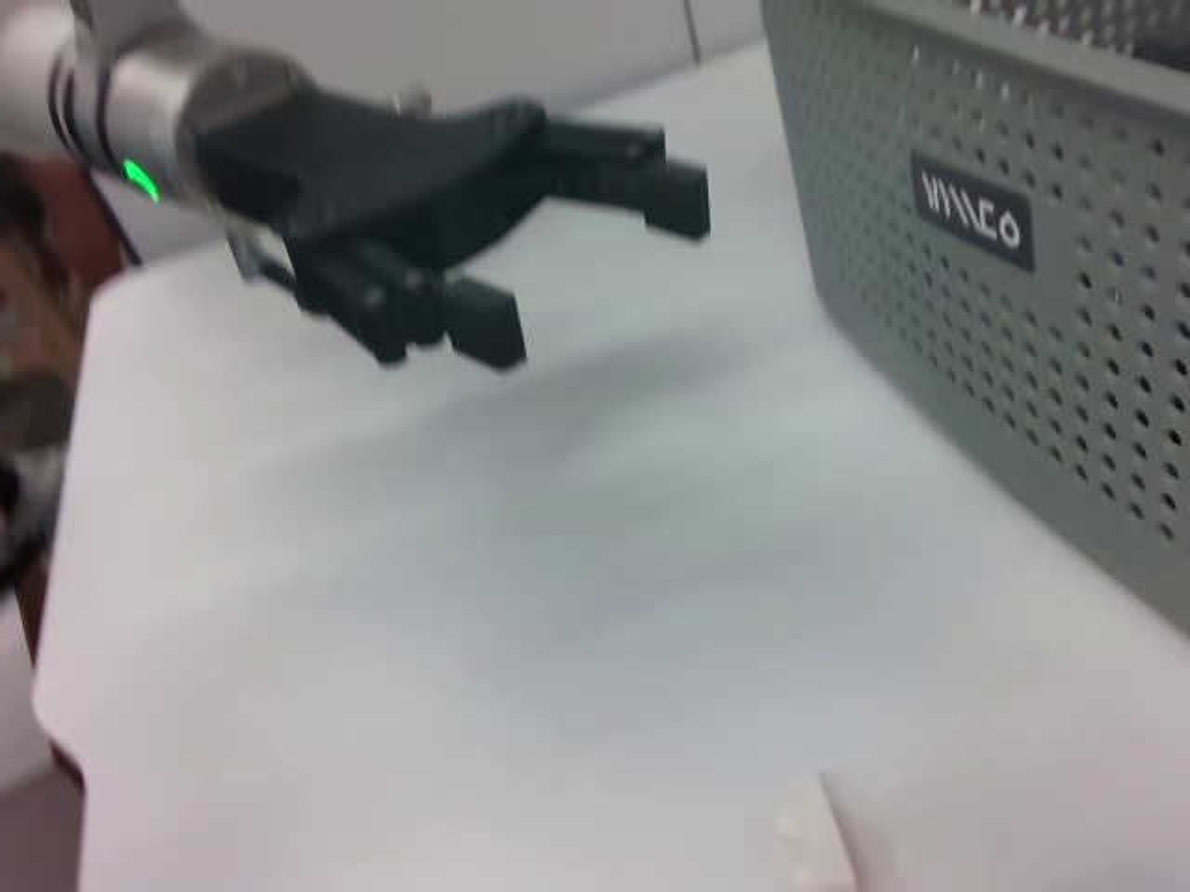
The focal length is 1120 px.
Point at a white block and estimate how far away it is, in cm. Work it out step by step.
Location: (809, 846)
Edge pixels: (779, 852), (841, 831)
Size in the image = √((841 − 779)² + (852 − 831)²) = 65 px
True size ≈ 1.7 cm
Depth = focal length × true size ÷ size in the image = 1120 × 1.7 ÷ 65 = 29.3 cm
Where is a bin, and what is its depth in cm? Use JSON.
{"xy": [1042, 298], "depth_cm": 29.8}
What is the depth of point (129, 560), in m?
0.47
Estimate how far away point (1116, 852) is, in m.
0.27
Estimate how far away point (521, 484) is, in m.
0.44
